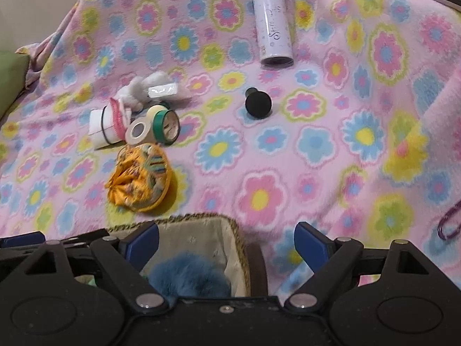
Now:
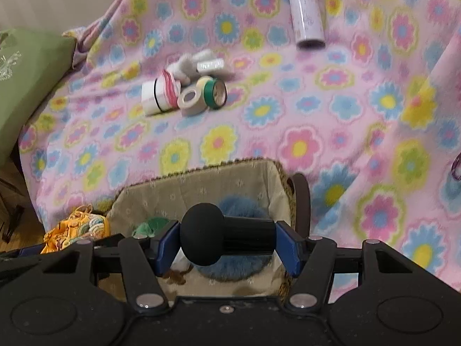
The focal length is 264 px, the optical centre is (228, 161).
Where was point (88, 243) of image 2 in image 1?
on the gripper
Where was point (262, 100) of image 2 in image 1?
[220, 134]
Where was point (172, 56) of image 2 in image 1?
[126, 76]
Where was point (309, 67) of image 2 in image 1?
[275, 90]
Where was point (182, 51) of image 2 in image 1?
[136, 71]
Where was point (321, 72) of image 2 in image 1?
[288, 97]
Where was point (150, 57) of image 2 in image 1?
[102, 77]
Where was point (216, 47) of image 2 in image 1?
[172, 66]
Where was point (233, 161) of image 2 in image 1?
[183, 216]
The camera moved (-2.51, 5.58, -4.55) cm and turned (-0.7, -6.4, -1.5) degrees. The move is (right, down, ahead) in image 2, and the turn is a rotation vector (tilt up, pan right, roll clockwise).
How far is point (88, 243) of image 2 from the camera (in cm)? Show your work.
Match in image 1: it moves with the camera, so can't triangulate
Depth by eye ≈ 8.4 cm
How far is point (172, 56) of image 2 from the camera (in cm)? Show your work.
Match in image 1: (126, 76)
Lens distortion: too large to triangulate
Depth by eye ≈ 58.6 cm
